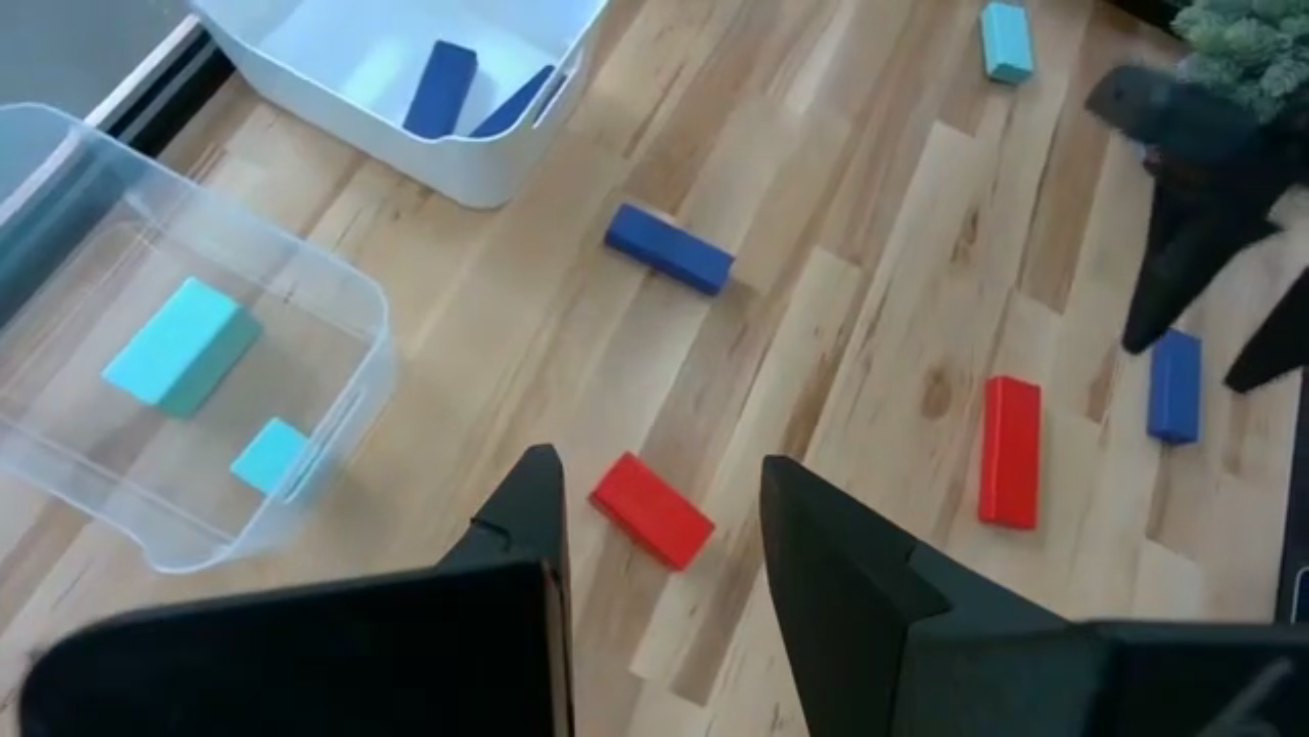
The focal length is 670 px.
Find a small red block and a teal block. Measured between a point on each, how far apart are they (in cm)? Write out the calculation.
Small red block: pixel (635, 498), depth ≈ 33.9 cm
Teal block: pixel (170, 367), depth ≈ 30.7 cm
Offset in the image plane ≈ 22.6 cm
Depth offset = 33.9 - 30.7 = 3.2 cm
Straight-line distance = √(offset in the image plane² + depth offset²) = √(22.6² + 3.2²) = 22.8 cm
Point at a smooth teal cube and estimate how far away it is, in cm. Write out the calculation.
Location: (260, 467)
Edges: (252, 484), (288, 424)
Size in pixels = √((288 - 252)² + (484 - 424)²) = 70 px
True size ≈ 3.0 cm
Depth = focal length × true size / size in pixels = 670 × 3.0 / 70 = 28.7 cm
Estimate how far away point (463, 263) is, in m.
0.39
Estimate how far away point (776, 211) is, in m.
0.43
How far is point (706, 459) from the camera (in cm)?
37.8
